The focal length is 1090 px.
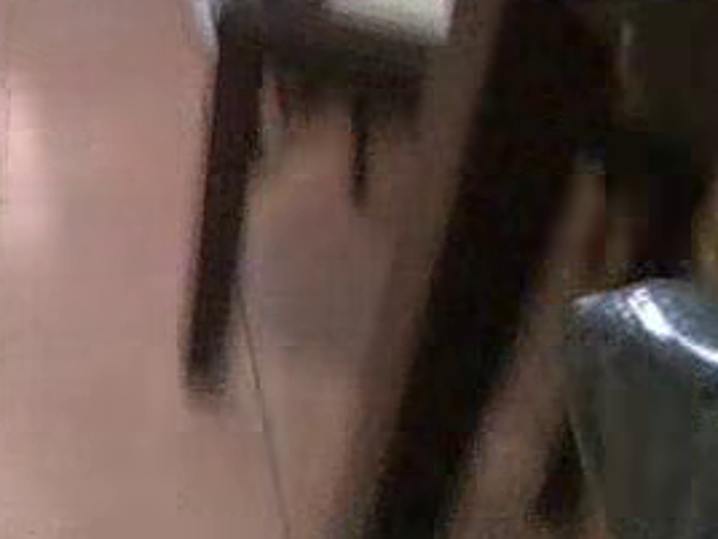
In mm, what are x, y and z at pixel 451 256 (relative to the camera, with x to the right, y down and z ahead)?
(44, -7, 557)

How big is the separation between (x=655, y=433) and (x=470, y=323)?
500 millimetres

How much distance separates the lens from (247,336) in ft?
3.951

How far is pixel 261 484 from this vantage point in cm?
104.9

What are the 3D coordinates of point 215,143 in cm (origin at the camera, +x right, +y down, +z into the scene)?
(-12.4, -10.8, 93.1)

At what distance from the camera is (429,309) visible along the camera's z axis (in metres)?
0.581

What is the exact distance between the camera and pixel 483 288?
57.2 cm

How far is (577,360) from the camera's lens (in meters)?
0.106

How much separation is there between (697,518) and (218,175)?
885 mm

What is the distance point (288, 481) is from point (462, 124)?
0.615m

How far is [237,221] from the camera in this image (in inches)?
38.87

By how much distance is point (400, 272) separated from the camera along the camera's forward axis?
2.020 ft

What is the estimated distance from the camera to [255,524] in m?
1.012

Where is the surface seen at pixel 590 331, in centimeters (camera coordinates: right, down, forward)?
(2.0, 0.6, 10.2)

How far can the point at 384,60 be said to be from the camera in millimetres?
845
